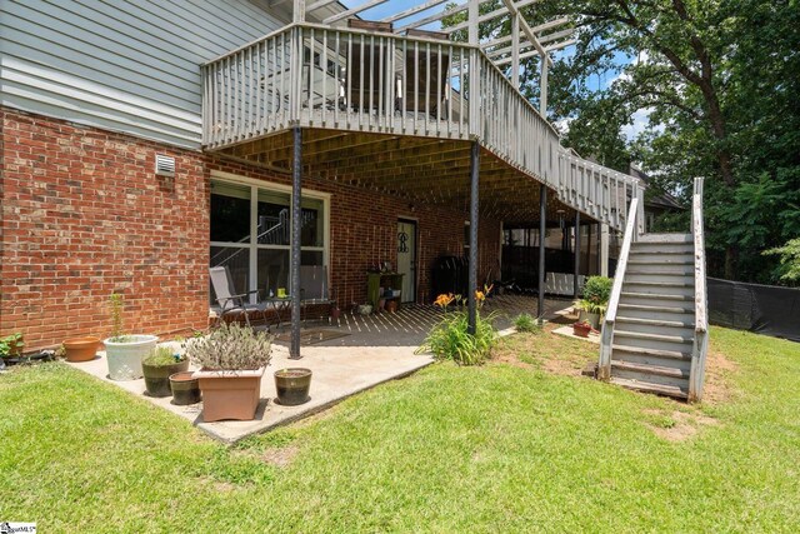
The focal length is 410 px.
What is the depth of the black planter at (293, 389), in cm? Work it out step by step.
Opposite edges: (274, 377), (311, 377)
Physical size ≈ 30.8 cm
Size in pixels = 311 - 274 = 37 px
Depth = focal length * physical size / size in pixels = 410 * 30.8 / 37 = 341.3 cm
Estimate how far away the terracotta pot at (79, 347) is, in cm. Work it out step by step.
Opposite edges: (62, 345), (101, 345)
Physical size ≈ 41.5 cm
Size in pixels = 101 - 62 = 39 px
Depth = focal length * physical size / size in pixels = 410 * 41.5 / 39 = 436.3 cm
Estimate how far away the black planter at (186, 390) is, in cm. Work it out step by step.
Opposite edges: (185, 371), (185, 405)
Physical size ≈ 27.9 cm
Size in pixels = 405 - 371 = 34 px
Depth = focal length * physical size / size in pixels = 410 * 27.9 / 34 = 336.4 cm
